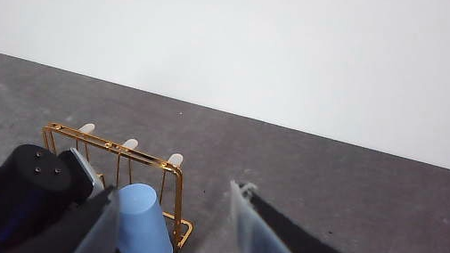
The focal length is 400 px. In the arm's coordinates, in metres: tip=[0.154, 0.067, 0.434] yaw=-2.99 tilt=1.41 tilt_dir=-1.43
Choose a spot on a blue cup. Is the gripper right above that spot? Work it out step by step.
Blue cup: pixel (143, 242)
Where the gripper would land: below the picture
Error right in the picture ≈ -0.024 m
Error up in the picture ≈ 0.256 m
Picture right, in the arm's axes = (cos(yaw), sin(yaw)) = (cos(-2.99), sin(-2.99)) = (-0.989, -0.151)
Picture up, in the arm's axes = (-sin(yaw), cos(yaw)) = (0.151, -0.989)
Move = error right · picture right + error up · picture up = -0.024 · (-0.989, -0.151) + 0.256 · (0.151, -0.989) = (0.062, -0.250) m
Goal = tip + move = (0.154, 0.067) + (0.062, -0.250) = (0.216, -0.183) m
Distance to move = √(0.062² + (-0.250)²) = 0.258 m
Lined up (within 0.02 m)? 0.258 ≥ 0.02, so no
